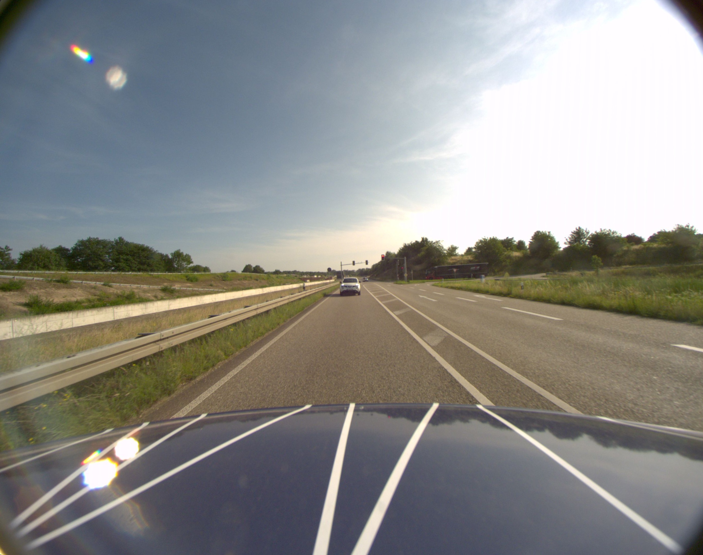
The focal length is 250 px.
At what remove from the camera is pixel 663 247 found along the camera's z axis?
229ft

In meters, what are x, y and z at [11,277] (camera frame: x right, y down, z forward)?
(-50.96, -0.47, 36.84)

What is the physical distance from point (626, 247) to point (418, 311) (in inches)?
3879

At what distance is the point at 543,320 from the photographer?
331 inches

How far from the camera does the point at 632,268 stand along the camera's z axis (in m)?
56.4

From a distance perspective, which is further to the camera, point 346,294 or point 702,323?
point 346,294

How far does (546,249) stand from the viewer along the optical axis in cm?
7248

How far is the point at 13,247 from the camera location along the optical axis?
60.9 metres

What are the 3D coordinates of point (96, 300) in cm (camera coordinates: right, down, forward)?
(-4334, 343, 4181)

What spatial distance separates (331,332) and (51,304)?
4943 cm

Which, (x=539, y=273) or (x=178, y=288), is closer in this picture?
(x=539, y=273)

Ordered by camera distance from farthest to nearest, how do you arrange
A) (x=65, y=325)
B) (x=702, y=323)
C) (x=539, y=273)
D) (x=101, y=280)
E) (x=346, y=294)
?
(x=539, y=273) → (x=101, y=280) → (x=65, y=325) → (x=346, y=294) → (x=702, y=323)

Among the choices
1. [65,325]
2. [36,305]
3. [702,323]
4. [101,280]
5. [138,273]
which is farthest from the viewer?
[138,273]

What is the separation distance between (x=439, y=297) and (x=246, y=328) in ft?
47.3

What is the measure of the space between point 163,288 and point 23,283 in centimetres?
2317

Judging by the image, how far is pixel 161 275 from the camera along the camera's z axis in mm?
75242

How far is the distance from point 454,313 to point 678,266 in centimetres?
8164

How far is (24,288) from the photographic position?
1405 inches

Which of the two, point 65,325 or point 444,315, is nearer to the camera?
point 444,315

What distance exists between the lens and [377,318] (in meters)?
9.54

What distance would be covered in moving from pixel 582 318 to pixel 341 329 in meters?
8.60

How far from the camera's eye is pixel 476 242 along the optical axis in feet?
259

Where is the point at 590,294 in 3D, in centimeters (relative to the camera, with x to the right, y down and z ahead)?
(1170, 72, 1219)
